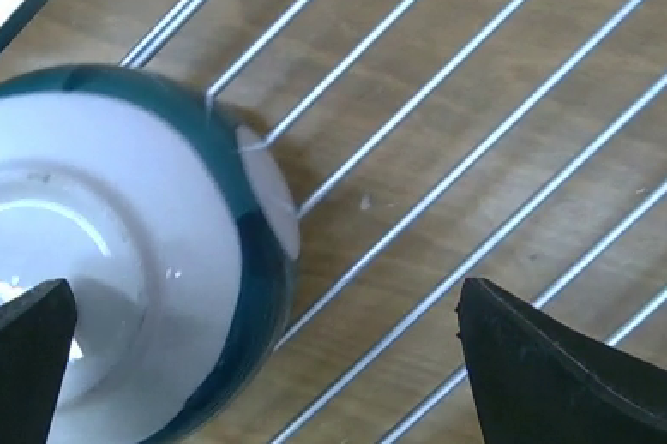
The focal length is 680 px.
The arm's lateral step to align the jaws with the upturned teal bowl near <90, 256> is 4 cm to the left.
